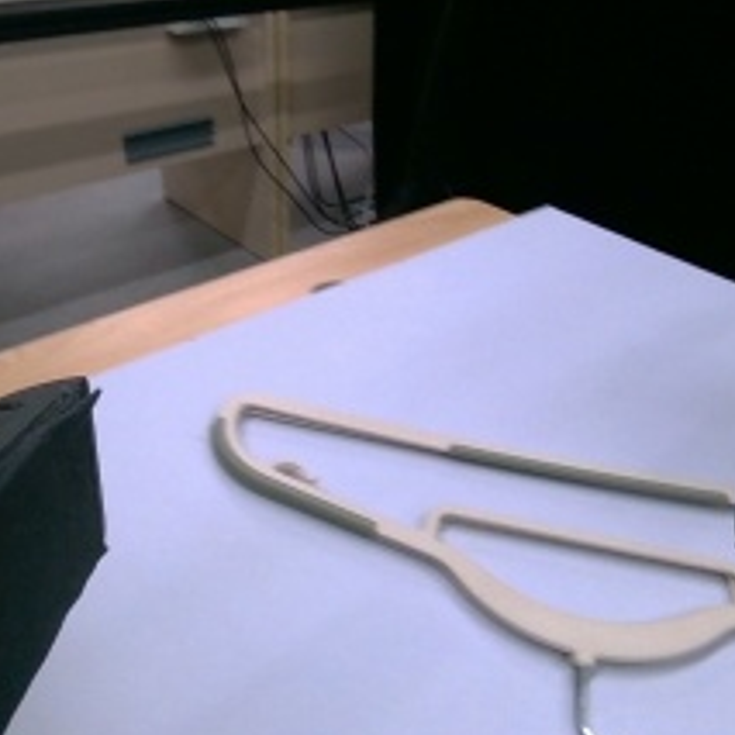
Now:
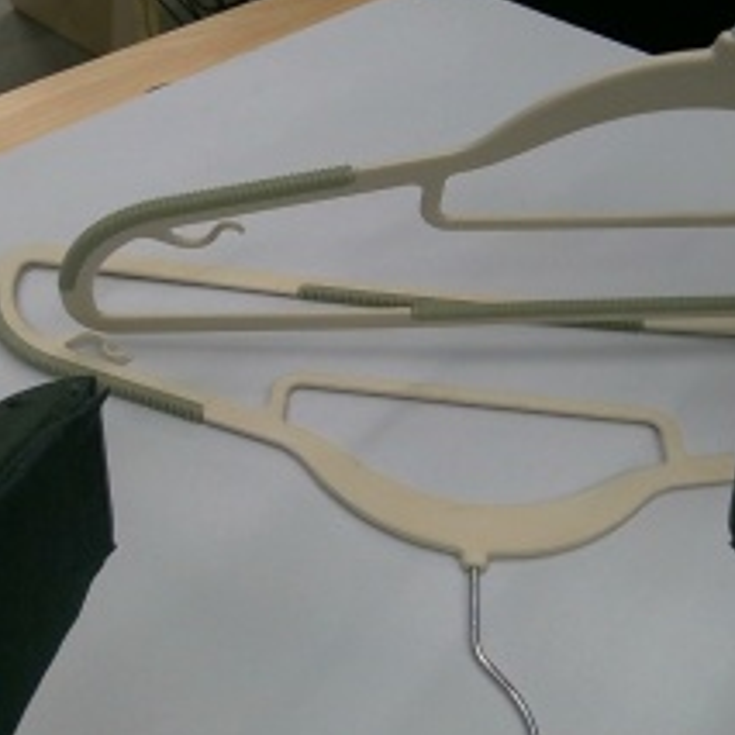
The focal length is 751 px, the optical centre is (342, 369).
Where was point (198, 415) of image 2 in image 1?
[371, 531]
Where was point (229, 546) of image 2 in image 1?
[399, 630]
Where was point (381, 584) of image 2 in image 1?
[515, 670]
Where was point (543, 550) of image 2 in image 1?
[641, 658]
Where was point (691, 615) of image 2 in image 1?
out of view
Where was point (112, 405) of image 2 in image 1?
[308, 520]
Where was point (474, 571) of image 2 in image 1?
[584, 671]
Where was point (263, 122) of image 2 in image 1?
[414, 317]
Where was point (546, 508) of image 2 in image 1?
[644, 628]
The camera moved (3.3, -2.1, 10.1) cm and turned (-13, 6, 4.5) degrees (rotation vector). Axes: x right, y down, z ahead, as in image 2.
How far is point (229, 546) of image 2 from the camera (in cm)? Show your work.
Match in image 1: (399, 630)
Lens distortion: small
Corrected for the turn = (399, 630) rotated by (13, -6, -4.5) degrees = (332, 448)
Disparity in x = 332 - 229 = 103 px
Pixels from centre = 332 - 342 = -10 px
Depth = (focal length * move right - pixels from centre * move ahead) / disparity = (751 * 3.3 - (-10) * 10.1) / 103 = (2478.3 - (-101)) / 103 = 2579.3 / 103 = 25.0 cm
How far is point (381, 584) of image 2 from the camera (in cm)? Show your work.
Match in image 1: (515, 670)
Lens distortion: small
Corrected for the turn = (515, 670) rotated by (13, -6, -4.5) degrees = (441, 472)
Disparity in y = 472 - 584 = -112 px
Pixels from centre = 472 - 369 = 103 px
Depth = (focal length * move down - pixels from centre * move ahead) / disparity = (751 * (-2.1) - 103 * 10.1) / (-112) = (-1577.1 - 1040.3) / (-112) = -2617.4 / (-112) = 23.4 cm
